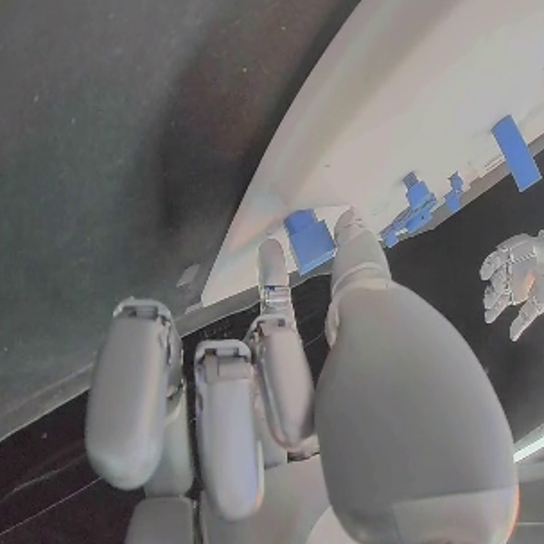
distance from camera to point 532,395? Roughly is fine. Its depth is about 63cm.
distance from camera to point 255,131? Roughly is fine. Its depth is about 7cm.
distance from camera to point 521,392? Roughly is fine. Its depth is about 67cm.
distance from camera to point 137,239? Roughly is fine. Its depth is about 8cm.
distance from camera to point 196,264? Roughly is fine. Its depth is about 13cm.
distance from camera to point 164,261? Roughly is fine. Its depth is about 11cm.
